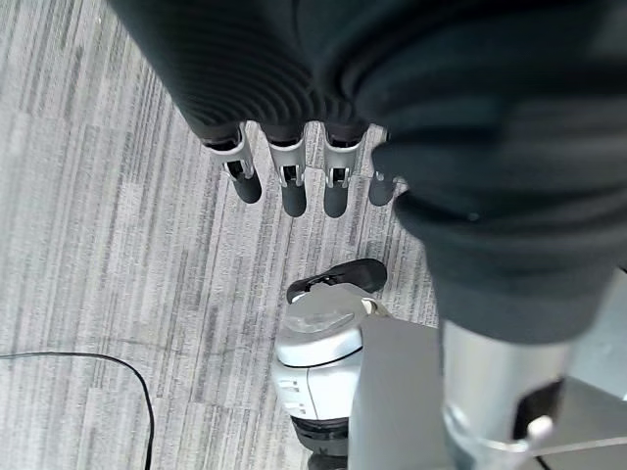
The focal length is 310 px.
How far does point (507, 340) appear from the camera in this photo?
0.219 feet

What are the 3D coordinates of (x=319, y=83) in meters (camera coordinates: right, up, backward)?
(0.000, 0.040, -0.073)

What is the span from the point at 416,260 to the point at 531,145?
1.725ft

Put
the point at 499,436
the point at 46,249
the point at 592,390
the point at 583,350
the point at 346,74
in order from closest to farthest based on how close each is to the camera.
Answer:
1. the point at 346,74
2. the point at 499,436
3. the point at 592,390
4. the point at 583,350
5. the point at 46,249

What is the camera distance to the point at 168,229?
0.534 m

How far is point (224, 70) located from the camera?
7.6 centimetres

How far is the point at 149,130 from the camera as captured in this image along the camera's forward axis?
1.744ft

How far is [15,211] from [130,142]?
0.230 m

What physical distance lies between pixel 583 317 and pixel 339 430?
226mm

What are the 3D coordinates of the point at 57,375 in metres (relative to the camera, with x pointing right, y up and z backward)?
(-0.451, -0.212, -0.527)

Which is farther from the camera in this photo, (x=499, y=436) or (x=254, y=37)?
(x=499, y=436)

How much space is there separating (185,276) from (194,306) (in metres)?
0.055

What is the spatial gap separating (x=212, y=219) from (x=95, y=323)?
26.6cm

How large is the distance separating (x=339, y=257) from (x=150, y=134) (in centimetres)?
38.9

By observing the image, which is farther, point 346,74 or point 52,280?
point 52,280

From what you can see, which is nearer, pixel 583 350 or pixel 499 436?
pixel 499 436

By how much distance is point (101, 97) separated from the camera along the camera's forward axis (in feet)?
1.732

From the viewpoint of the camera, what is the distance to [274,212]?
0.543 m

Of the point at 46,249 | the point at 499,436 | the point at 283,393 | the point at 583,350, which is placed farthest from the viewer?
the point at 46,249

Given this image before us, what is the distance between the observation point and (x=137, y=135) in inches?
20.90

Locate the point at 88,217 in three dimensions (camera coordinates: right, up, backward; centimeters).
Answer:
(-39.6, 5.9, -52.8)

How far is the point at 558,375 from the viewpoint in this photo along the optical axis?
73 millimetres

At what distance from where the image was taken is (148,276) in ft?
1.750
